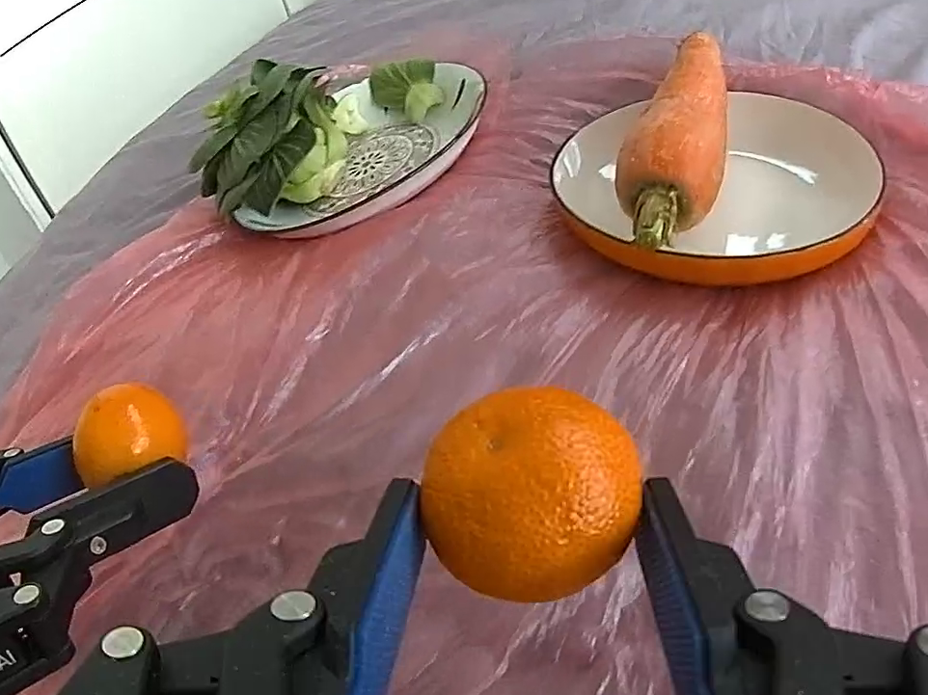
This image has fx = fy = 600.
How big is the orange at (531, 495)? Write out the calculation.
Actual size ~ 4.2 cm
Opposite edges: (421, 498), (642, 492)
Size in pixels = sqrt((642 - 421)**2 + (498 - 492)**2) = 221 px
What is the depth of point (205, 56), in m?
0.953
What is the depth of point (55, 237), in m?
0.440
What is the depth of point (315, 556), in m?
0.189
